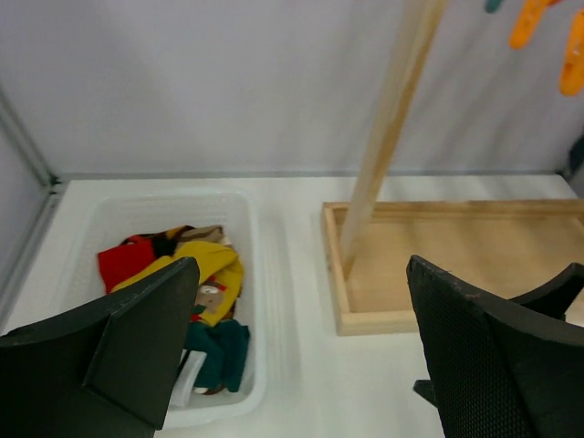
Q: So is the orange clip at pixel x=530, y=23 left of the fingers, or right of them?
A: right
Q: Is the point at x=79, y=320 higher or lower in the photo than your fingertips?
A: lower
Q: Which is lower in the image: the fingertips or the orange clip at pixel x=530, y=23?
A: the fingertips
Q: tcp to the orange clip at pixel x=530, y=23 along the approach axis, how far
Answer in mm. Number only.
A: 235
